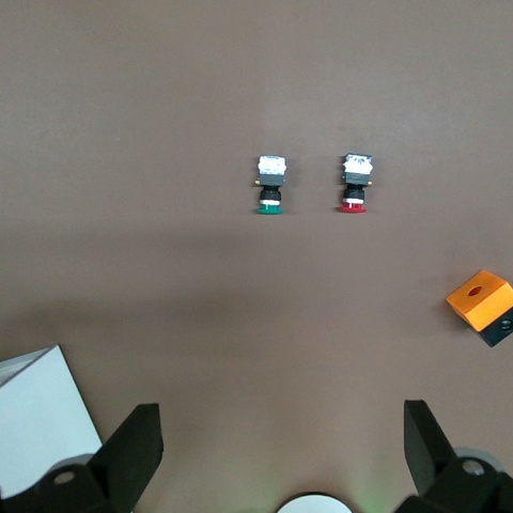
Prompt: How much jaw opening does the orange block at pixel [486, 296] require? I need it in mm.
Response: 74 millimeters

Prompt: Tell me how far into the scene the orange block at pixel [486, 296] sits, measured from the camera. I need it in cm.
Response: 55.2 centimeters

